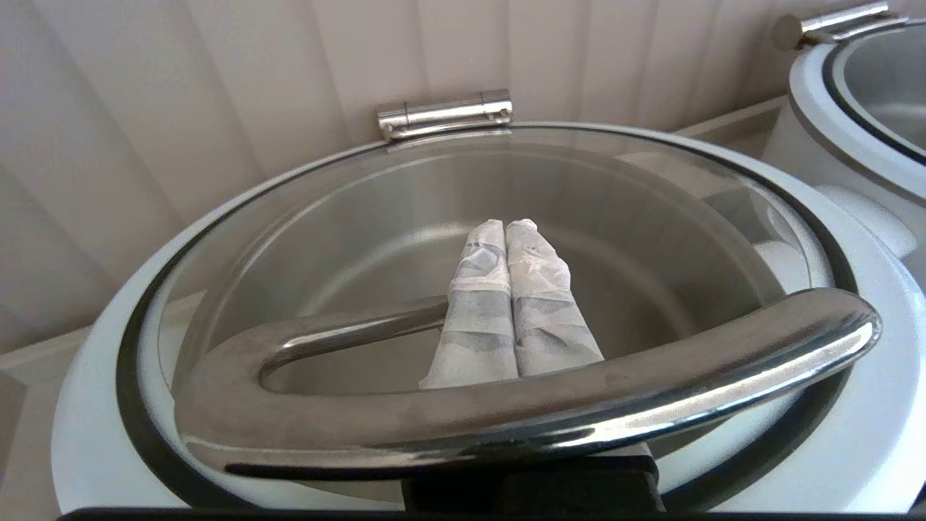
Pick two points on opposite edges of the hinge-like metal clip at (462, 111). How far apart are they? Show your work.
True size: about 12.1 cm
Endpoints: (377, 123), (511, 105)
Size in the image = sqrt((511 - 377)^2 + (123 - 105)^2) = 135 px
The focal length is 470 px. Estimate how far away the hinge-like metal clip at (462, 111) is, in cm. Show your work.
Distance from the camera = focal length * true size / size in the image = 470 * 12.1 / 135 = 42.1 cm
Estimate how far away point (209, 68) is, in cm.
34.8
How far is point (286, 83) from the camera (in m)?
0.37
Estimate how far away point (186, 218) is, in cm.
40.2
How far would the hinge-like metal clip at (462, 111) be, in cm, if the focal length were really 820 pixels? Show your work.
Distance from the camera = focal length * true size / size in the image = 820 * 12.1 / 135 = 73.5 cm
